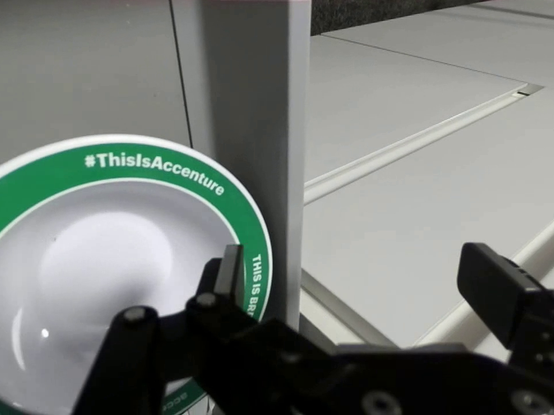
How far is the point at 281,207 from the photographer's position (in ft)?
0.719

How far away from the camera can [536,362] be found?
8.5 centimetres

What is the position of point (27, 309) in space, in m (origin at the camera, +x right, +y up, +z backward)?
(-0.125, -0.051, -0.195)

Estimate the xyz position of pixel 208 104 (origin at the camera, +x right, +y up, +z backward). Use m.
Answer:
(-0.039, 0.059, -0.222)

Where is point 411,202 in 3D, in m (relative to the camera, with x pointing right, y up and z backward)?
(0.135, 0.006, -0.399)

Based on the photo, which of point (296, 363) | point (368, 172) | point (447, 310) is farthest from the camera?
point (368, 172)

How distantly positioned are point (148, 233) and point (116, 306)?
0.049 m

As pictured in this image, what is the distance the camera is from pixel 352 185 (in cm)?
42.1

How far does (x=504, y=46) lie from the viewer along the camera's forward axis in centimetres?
89.8

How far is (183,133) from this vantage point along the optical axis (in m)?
0.230

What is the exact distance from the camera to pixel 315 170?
17.58 inches

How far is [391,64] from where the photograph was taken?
787 mm

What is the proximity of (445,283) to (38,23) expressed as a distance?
306 mm

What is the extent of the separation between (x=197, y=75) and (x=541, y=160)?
43.8 centimetres

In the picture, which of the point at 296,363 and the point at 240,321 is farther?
the point at 240,321

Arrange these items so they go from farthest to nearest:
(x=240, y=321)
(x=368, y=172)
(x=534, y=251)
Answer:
(x=368, y=172)
(x=534, y=251)
(x=240, y=321)

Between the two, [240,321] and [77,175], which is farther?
[77,175]

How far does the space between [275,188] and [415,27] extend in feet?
3.448

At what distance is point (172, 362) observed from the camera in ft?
0.356

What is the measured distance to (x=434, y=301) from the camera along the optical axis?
0.971 ft

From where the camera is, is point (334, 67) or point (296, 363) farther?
point (334, 67)

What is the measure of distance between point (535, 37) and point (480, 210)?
32.66 inches
